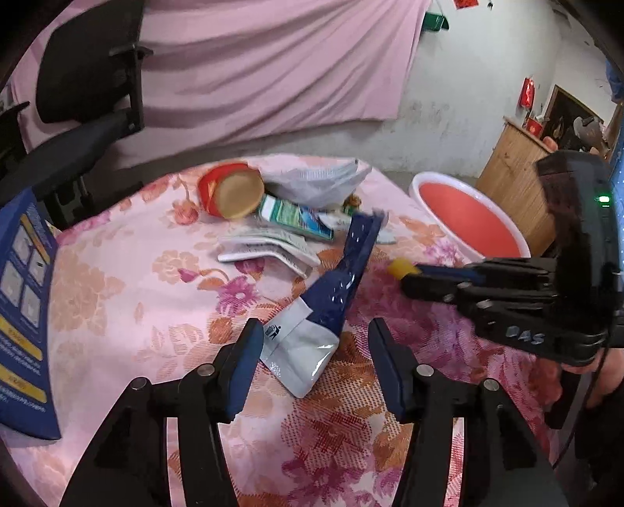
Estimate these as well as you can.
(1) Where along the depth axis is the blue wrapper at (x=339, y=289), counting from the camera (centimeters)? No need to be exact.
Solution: ~12 centimeters
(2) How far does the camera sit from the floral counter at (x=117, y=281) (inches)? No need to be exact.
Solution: ~5 inches
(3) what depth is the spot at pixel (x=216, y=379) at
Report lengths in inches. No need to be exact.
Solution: ~3 inches
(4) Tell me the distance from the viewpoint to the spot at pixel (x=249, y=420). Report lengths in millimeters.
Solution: ~94 millimeters
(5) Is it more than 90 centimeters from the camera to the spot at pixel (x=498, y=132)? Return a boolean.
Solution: true
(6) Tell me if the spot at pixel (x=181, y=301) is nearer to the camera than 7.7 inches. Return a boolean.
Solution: true
